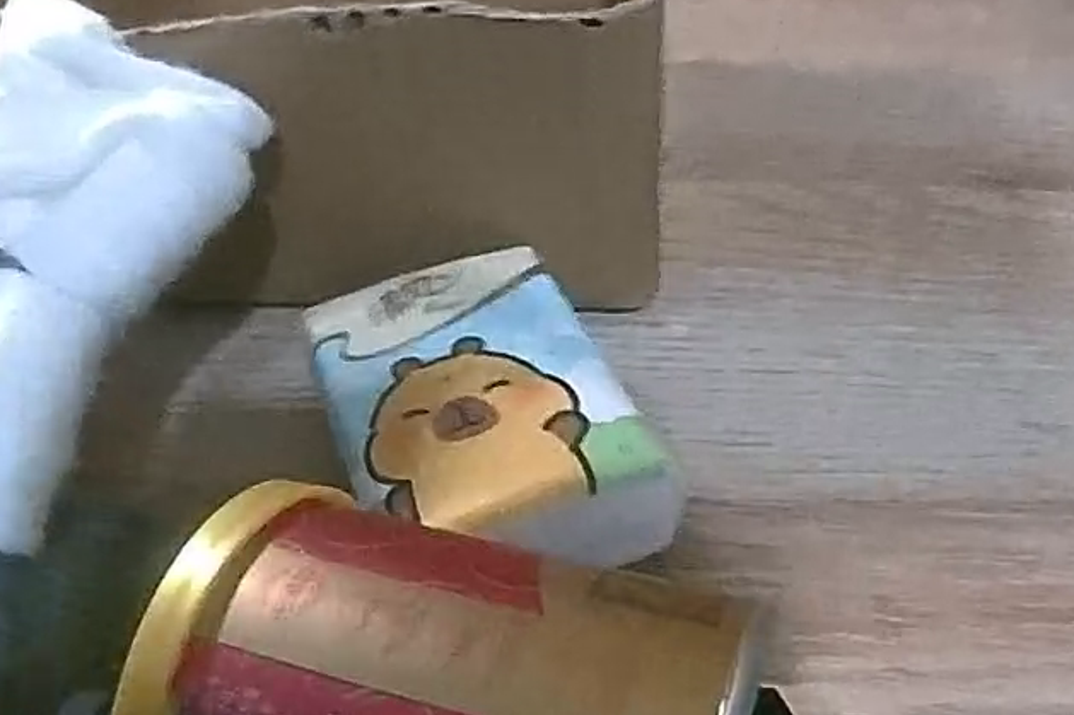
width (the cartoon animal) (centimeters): 3
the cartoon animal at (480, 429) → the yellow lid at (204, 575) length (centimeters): 6
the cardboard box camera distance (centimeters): 16
